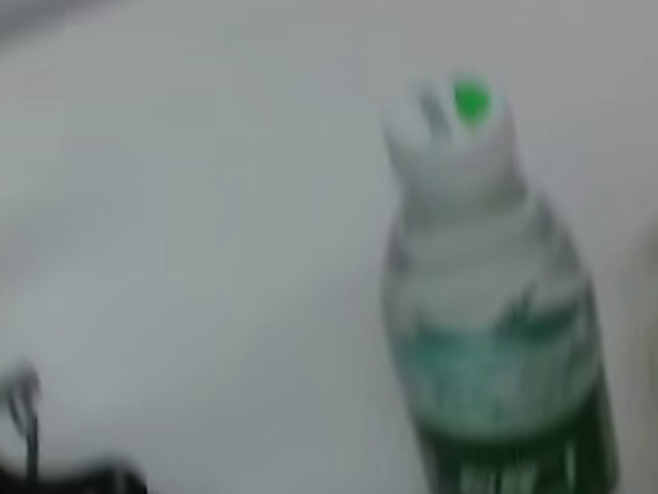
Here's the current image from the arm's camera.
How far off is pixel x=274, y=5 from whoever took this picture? Maybe 77.8 centimetres.
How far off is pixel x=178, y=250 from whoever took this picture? Maybe 62.8 centimetres.
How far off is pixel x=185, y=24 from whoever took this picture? Maybe 78.4 centimetres.
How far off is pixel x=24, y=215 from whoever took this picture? Maybe 67.4 centimetres.
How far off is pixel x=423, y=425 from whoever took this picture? Maybe 41.9 centimetres.
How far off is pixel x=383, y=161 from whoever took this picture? Maybe 64.6 centimetres.
